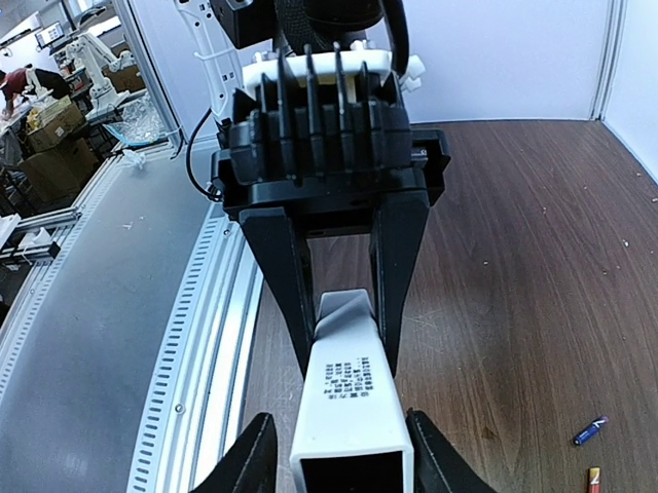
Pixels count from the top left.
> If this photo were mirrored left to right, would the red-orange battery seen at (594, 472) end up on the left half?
Yes
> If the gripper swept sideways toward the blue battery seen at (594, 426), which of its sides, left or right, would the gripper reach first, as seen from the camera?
Left
